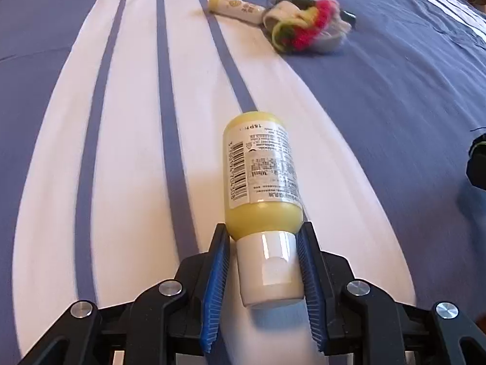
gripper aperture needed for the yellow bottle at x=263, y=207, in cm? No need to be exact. about 3 cm
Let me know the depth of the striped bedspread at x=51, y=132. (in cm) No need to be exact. about 17 cm
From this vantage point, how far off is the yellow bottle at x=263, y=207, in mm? about 106 mm
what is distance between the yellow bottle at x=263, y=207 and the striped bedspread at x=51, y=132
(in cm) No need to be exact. about 17 cm
